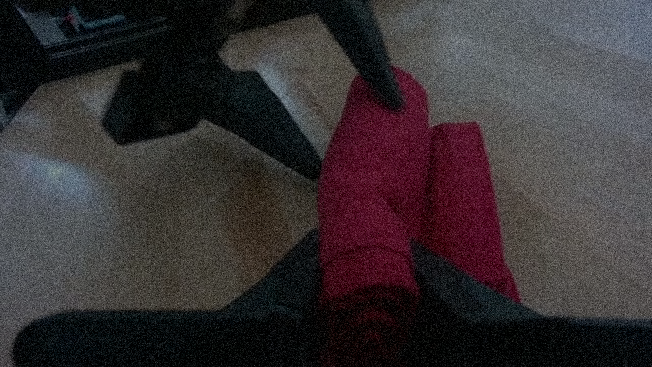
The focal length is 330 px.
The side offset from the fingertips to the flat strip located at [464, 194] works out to 3.5 cm to the right.
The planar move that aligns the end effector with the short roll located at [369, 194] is 0.1 cm to the right and 2.2 cm up.
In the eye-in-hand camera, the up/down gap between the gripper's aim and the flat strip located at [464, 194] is 1.4 cm up.
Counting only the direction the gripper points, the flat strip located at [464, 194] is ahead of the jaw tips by 0.6 cm.
